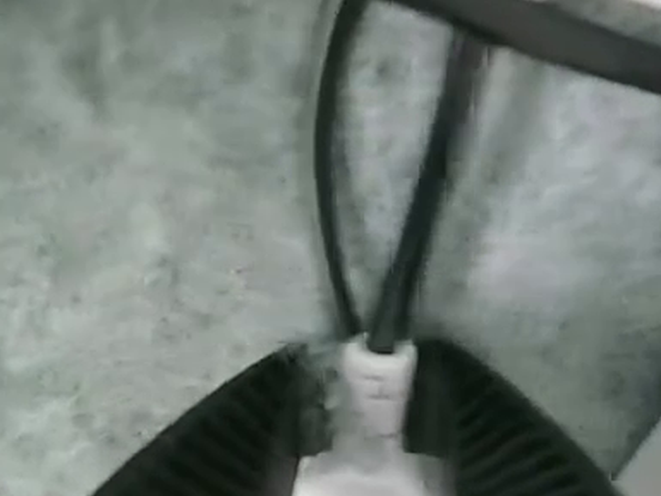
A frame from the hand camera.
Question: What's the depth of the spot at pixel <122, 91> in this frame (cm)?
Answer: 11.4 cm

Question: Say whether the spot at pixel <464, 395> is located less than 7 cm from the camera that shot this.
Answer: no

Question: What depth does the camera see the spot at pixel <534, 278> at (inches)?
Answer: 4.9 in

